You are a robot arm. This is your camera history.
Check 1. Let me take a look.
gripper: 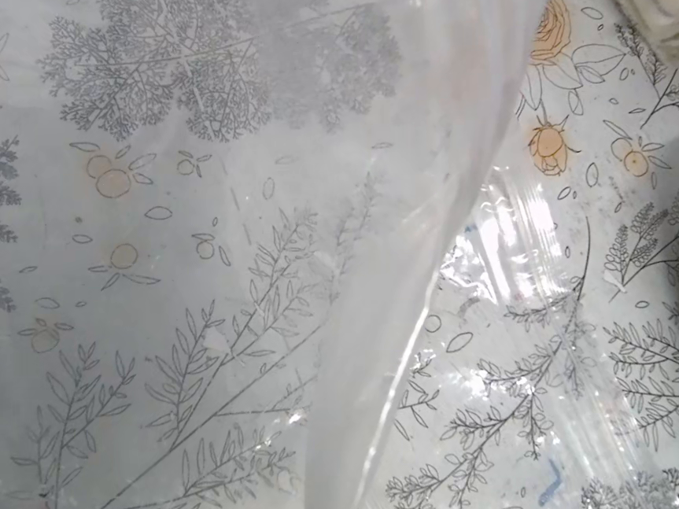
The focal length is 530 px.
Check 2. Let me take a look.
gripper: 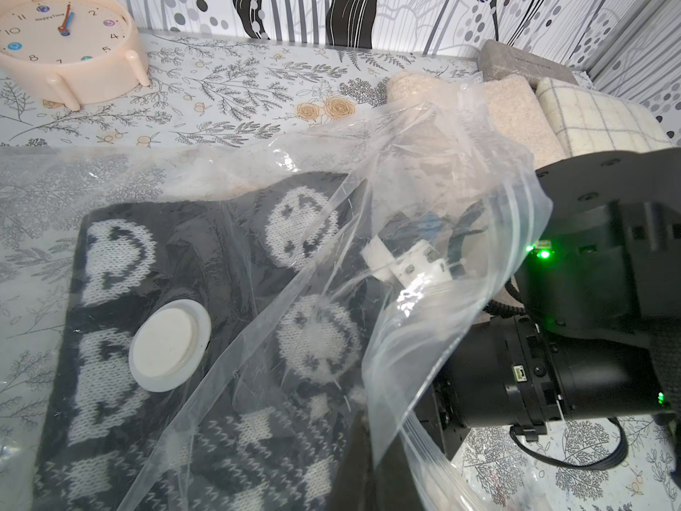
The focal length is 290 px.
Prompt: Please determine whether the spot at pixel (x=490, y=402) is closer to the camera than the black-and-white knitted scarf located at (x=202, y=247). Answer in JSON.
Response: {"value": true}

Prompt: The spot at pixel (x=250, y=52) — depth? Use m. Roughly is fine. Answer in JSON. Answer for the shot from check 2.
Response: {"value_m": 0.39}

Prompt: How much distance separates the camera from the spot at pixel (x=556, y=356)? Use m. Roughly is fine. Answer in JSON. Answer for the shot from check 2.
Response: {"value_m": 0.13}

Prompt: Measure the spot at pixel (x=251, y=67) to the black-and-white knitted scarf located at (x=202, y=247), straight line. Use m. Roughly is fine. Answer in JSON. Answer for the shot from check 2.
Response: {"value_m": 0.25}

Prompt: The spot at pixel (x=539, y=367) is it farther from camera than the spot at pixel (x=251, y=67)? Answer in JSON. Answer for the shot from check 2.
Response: {"value": false}

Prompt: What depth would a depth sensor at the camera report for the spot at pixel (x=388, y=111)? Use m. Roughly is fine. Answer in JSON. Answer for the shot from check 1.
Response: {"value_m": 0.20}

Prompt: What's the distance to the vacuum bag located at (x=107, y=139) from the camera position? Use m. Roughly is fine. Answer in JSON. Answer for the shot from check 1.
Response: {"value_m": 0.18}

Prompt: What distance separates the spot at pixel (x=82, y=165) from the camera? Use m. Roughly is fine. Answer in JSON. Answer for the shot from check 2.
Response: {"value_m": 0.30}

